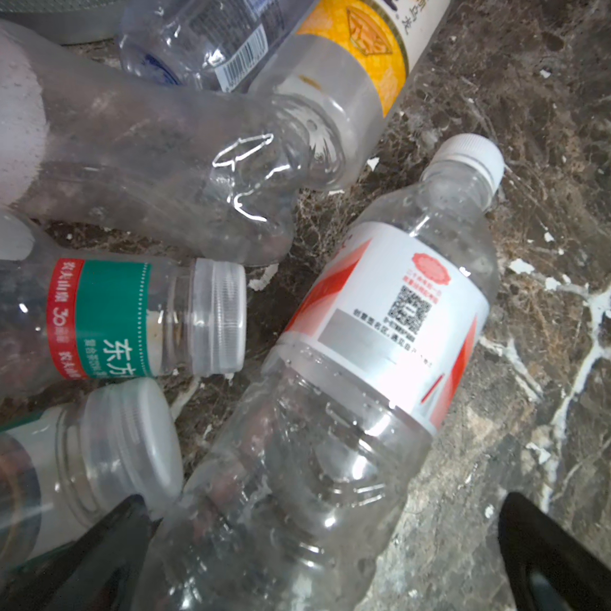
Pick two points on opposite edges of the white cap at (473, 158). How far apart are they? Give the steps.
Actual size: about 2.9 cm
Opposite edges: (441, 145), (503, 171)
Size in the image = sqrt((503 - 441)^2 + (171 - 145)^2) = 67 px
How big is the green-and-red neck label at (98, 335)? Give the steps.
Actual size: about 3.5 cm
Opposite edges: (98, 261), (98, 377)
Size in the image = 377 - 261 = 116 px
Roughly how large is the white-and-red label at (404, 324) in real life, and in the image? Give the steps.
Actual size: about 5.7 cm
Opposite edges: (321, 275), (468, 362)
Size in the image = sqrt((468 - 321)^2 + (362 - 275)^2) = 171 px
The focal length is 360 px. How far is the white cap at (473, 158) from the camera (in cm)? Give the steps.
Depth = focal length * actual size / size in the image = 360 * 2.9 / 67 = 15.6 cm
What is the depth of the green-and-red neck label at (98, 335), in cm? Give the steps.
Depth = focal length * actual size / size in the image = 360 * 3.5 / 116 = 10.9 cm
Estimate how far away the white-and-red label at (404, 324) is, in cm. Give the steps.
Depth = focal length * actual size / size in the image = 360 * 5.7 / 171 = 12.0 cm
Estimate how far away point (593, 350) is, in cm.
19.9
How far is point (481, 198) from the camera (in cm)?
15.6
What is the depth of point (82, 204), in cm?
12.7
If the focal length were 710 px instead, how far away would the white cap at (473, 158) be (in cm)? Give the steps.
Depth = focal length * actual size / size in the image = 710 * 2.9 / 67 = 30.7 cm
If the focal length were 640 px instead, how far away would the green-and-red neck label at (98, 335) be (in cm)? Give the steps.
Depth = focal length * actual size / size in the image = 640 * 3.5 / 116 = 19.3 cm
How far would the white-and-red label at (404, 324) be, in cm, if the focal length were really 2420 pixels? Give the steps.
Depth = focal length * actual size / size in the image = 2420 * 5.7 / 171 = 80.7 cm
